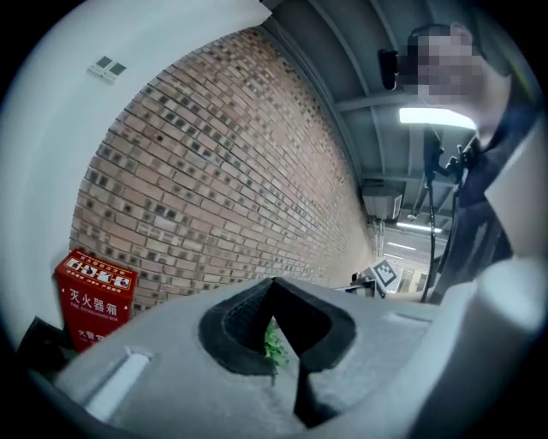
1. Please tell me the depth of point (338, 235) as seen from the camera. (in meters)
2.026m
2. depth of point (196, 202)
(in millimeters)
622mm
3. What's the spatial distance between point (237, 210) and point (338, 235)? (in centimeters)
184.0cm
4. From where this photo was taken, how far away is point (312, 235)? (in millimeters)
1430mm
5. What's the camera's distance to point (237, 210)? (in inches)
31.1in
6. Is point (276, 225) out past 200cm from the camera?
No
